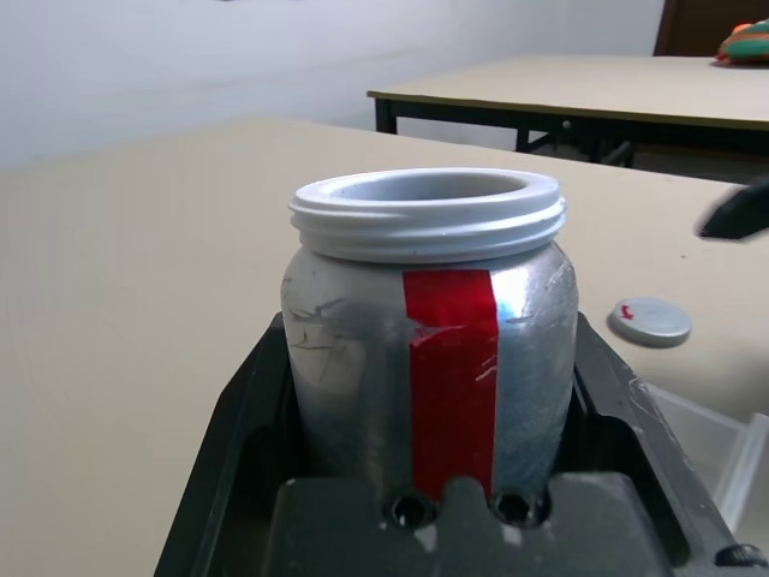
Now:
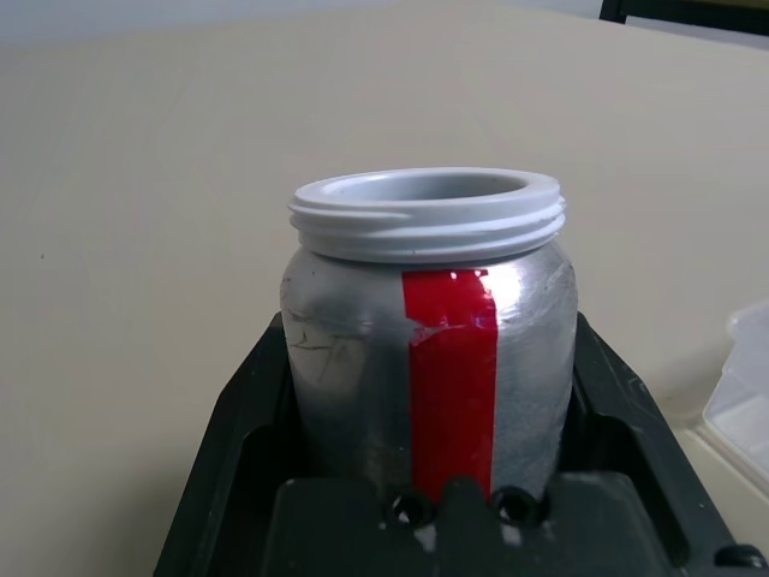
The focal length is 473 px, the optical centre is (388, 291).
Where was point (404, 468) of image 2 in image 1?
on the gripper
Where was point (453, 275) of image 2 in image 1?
moved
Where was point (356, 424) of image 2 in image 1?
on the gripper
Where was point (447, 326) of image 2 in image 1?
moved
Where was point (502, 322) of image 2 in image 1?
moved
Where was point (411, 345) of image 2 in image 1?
moved
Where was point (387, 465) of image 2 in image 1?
on the gripper
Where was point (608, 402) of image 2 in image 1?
on the gripper
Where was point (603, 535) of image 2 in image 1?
on the gripper
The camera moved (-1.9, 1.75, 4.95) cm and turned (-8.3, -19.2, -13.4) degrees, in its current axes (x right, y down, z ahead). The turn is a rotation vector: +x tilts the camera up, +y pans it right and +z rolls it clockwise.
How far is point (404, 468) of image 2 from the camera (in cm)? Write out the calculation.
Match in image 1: it moves with the camera, so can't triangulate
Depth ~ 7.4 cm
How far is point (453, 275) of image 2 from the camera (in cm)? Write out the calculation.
Match in image 1: it moved, so can't triangulate
Depth ~ 7.2 cm
